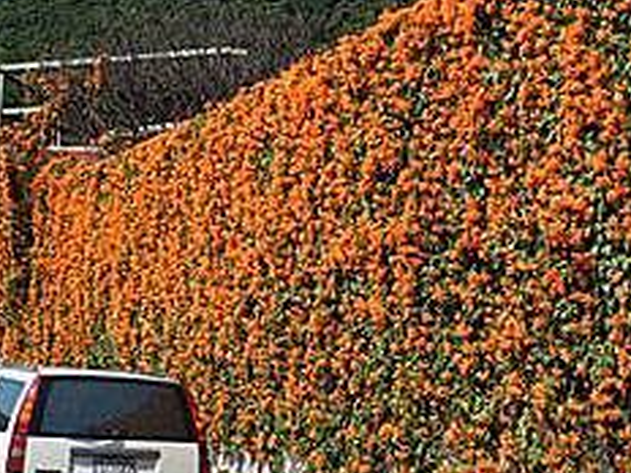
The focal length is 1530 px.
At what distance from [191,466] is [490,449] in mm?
2872

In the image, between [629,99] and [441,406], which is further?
[441,406]

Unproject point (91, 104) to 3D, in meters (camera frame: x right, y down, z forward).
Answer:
(-5.89, -3.47, 40.12)

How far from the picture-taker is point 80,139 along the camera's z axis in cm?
4050

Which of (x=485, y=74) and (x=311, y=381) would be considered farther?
(x=311, y=381)

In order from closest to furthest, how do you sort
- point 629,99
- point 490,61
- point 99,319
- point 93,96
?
point 629,99
point 490,61
point 99,319
point 93,96

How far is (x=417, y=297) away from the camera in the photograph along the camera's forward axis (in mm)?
10978

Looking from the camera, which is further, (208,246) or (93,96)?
(93,96)

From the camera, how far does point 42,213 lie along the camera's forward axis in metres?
25.5

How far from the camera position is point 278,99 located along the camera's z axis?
14.1m

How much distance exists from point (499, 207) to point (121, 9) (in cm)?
5182

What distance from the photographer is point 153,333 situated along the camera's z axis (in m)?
17.7

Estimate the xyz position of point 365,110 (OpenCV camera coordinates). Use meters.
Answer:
(0.40, -1.00, 12.04)

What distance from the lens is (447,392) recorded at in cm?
1053

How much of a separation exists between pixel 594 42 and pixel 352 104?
11.8 feet

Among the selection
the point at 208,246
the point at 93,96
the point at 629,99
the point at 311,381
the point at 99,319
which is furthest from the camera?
the point at 93,96

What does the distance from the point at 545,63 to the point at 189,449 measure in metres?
4.39

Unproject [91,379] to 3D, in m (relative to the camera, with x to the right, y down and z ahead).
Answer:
(-1.75, 1.11, 11.96)

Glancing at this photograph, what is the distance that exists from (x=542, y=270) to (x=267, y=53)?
3303cm

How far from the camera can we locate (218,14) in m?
47.4

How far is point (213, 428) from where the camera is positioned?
1566cm

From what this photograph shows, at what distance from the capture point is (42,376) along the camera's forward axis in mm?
11883

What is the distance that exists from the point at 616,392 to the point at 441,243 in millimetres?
2436
